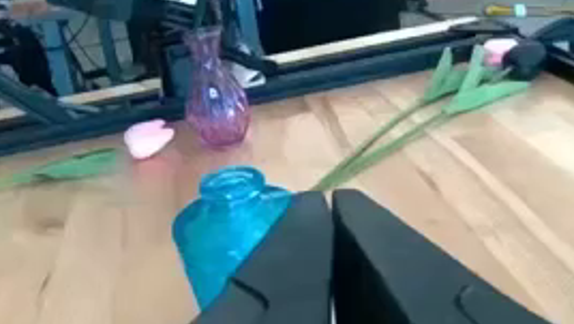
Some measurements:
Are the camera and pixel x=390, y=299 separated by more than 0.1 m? no
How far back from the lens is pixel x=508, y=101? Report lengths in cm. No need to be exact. Pixel x=508, y=101 sits about 66 cm away.
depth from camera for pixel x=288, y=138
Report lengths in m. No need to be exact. Depth: 0.66 m.
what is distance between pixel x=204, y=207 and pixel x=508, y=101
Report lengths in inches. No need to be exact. ~16 in
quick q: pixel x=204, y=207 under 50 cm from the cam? yes
